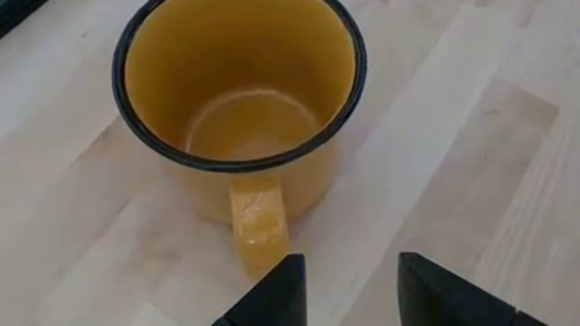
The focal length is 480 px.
Is the mug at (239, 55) found on the right side of the jaws from the camera's view? Write 1 for yes and 0 for no. Answer: 0
In the wrist camera's image, what's the vertical gap between the mug and the gripper's pointing direction? A rough figure will do. Answer: Go 0.03 metres up.
How far ahead of your fingertips is the mug, counting only the way the gripper faces? A rough figure will do. Answer: It's 0.19 metres.
